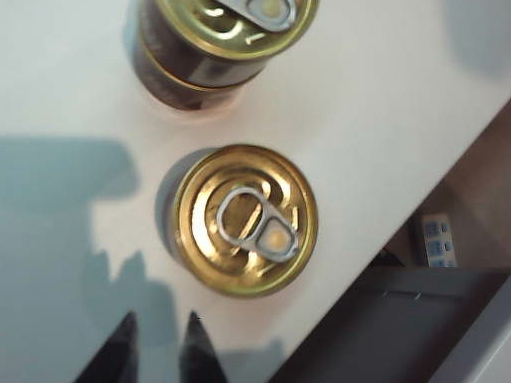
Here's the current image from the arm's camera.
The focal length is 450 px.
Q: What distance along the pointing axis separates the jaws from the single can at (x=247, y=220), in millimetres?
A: Roughly 65 millimetres ahead of the tips.
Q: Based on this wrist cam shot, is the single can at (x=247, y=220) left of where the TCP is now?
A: No.
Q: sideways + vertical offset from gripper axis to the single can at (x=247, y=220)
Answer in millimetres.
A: Move the gripper 23 millimetres to the right and 22 millimetres down.
